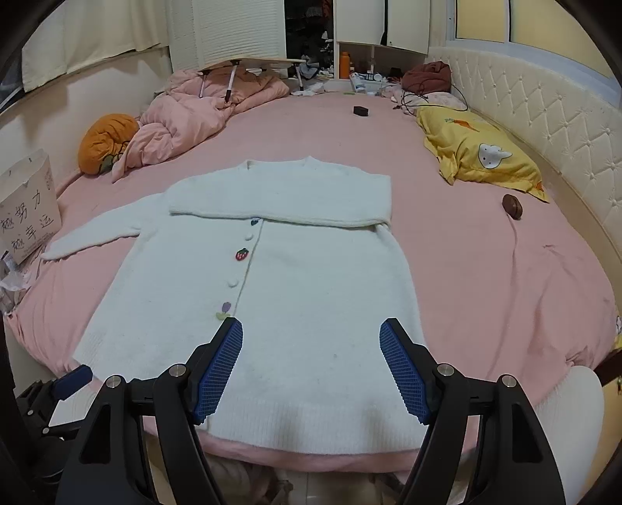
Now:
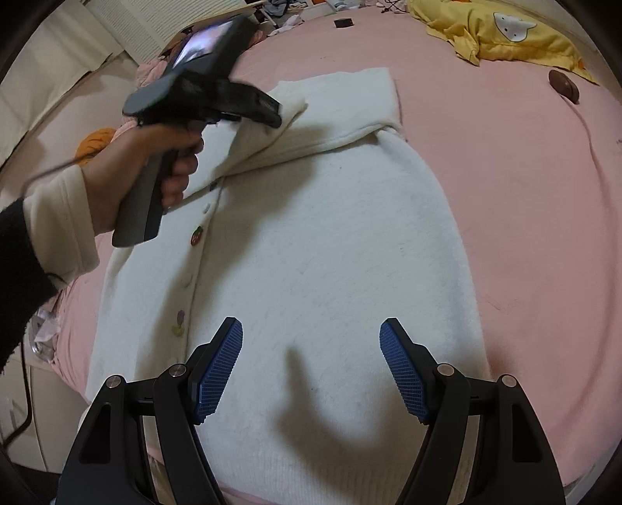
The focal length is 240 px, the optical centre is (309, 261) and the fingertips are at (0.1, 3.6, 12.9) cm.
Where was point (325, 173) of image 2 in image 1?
[340, 241]
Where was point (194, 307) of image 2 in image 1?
[239, 302]
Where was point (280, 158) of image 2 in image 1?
[308, 221]
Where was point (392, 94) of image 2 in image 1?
[388, 200]
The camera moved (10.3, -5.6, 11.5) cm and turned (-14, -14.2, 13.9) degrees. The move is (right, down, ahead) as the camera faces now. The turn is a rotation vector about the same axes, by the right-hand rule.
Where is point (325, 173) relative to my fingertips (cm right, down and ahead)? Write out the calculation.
Match in image 1: (340, 241)
Lens distortion: small
Corrected for the turn = (340, 241) rotated by (14, 14.2, -13.9) degrees = (393, 161)
Disparity in x = 393 - 325 = 68 px
Pixels from centre = 393 - 309 = 84 px
Depth = (focal length * move right - pixels from centre * move ahead) / disparity = (240 * 10.3 - 84 * 11.5) / 68 = (2472 - 966) / 68 = 1506 / 68 = 22.1 cm
Right of the camera ~ 1.6 cm
Down from the camera ~ -8.5 cm
Offset = (right, down, depth) - fingertips = (1.6, -8.5, 22.1) - (0.1, 3.6, 12.9) = (1.5, -12.1, 9.2) cm
Would closing now pinch that exact spot? no
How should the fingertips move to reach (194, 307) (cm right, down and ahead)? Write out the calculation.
Match in image 1: (239, 302)
Lens distortion: too large to triangulate
Estimated depth ~ 21.1 cm
Right of the camera ~ -11.2 cm
Down from the camera ~ 4.6 cm
Offset = (right, down, depth) - fingertips = (-11.2, 4.6, 21.1) - (0.1, 3.6, 12.9) = (-11.3, 1.0, 8.2) cm
Would closing now pinch that exact spot? no
